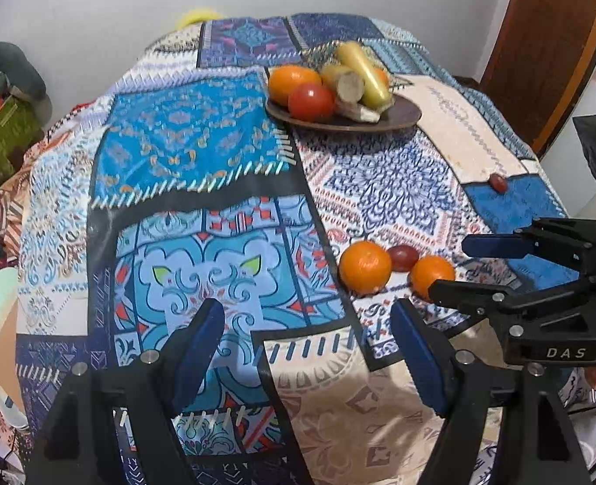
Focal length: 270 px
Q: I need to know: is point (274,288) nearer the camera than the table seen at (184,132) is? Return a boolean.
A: true
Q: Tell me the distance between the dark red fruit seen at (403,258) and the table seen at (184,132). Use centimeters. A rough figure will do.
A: 26 cm
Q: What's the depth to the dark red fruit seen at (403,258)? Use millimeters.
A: 193 mm
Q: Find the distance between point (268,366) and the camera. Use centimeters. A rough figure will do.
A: 15 cm
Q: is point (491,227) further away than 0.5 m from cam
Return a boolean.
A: false
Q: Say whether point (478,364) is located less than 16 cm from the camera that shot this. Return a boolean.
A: true
